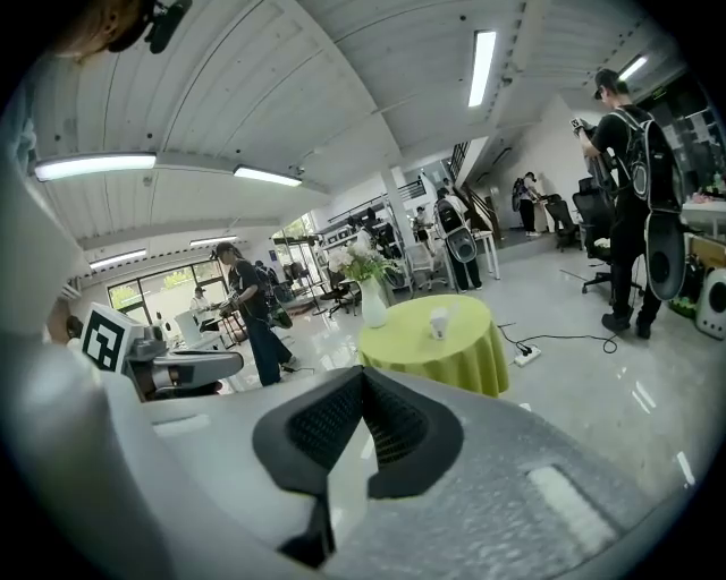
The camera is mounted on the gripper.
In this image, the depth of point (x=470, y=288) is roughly 232 cm.
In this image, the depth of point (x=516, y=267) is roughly 234 cm.
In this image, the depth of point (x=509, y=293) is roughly 171 cm.
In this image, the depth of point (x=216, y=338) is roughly 106 cm.
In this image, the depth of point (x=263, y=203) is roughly 327 cm.
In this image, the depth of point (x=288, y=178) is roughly 224 cm.
